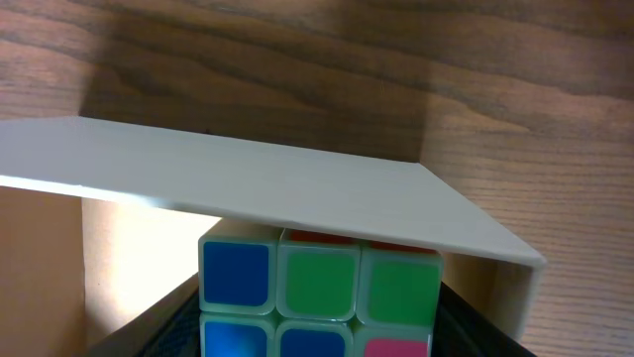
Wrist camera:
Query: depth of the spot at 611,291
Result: It's roughly 17.6 cm from the lens.
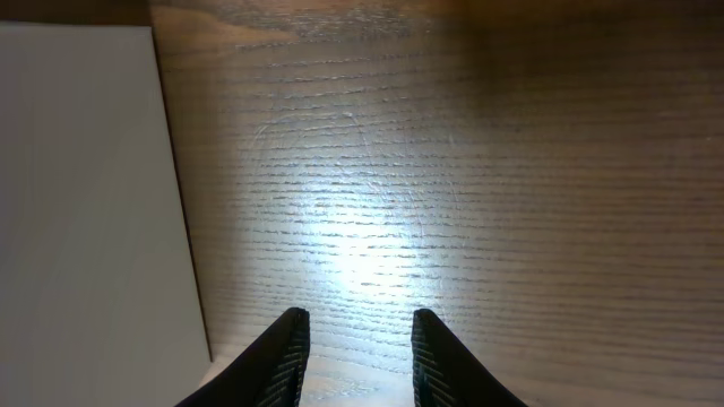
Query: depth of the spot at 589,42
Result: It's roughly 12.0 cm from the lens.
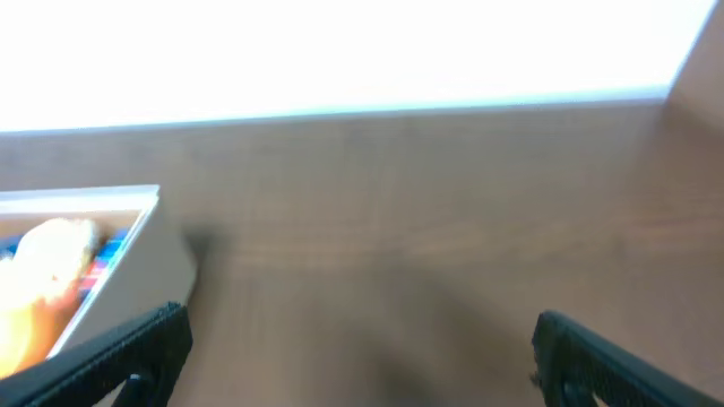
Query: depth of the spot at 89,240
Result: It's roughly 29.5 cm from the lens.
